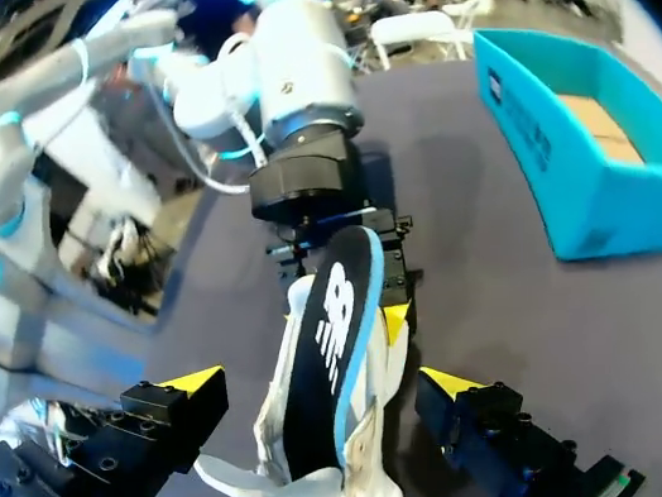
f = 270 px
1. Point [436, 192] or point [180, 201], which one's closer?
point [436, 192]
2. Is point [224, 189] more in the foreground than point [305, 297]? True or false?
false
3. is point [254, 321] behind point [270, 125] depth-wise
True or false?
true
4. How far from the camera would you say point [158, 156] is? Report lengths in cm.
236.5 centimeters
